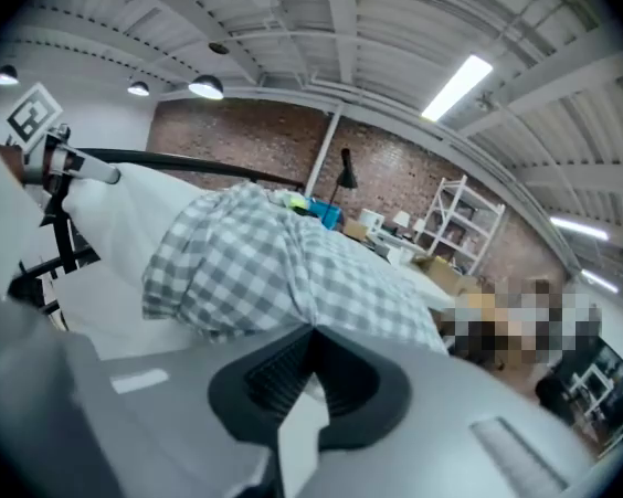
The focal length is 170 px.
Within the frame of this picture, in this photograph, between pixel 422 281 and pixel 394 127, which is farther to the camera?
pixel 394 127

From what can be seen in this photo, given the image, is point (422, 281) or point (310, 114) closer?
point (422, 281)

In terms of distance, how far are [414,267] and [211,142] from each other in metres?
4.462

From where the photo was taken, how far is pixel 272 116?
2684mm

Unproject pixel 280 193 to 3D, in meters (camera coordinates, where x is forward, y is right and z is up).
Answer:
(0.926, -0.182, 0.319)

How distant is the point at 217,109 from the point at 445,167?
16.093ft

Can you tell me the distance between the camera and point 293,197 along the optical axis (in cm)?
89.3

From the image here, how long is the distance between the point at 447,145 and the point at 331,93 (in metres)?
2.159

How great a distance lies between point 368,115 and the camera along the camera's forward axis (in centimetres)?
229.5

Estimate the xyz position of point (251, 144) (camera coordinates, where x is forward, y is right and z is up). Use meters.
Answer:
(2.932, -1.227, 2.115)

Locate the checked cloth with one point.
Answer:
[256,267]

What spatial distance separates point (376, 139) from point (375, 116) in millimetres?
420

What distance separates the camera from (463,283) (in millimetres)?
757

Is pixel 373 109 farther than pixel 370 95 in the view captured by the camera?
Yes

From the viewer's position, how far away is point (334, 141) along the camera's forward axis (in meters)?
2.597

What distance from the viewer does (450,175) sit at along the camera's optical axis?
89.15 inches

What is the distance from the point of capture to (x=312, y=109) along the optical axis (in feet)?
8.228

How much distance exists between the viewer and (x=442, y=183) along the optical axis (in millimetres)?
2268
